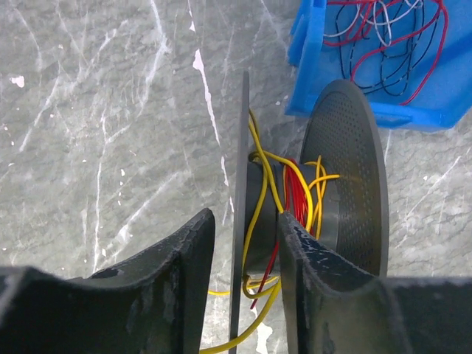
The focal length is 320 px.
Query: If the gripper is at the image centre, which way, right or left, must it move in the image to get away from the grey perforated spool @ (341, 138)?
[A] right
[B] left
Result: [B]
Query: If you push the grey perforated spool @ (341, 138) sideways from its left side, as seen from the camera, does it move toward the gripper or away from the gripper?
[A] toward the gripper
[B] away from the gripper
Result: [B]
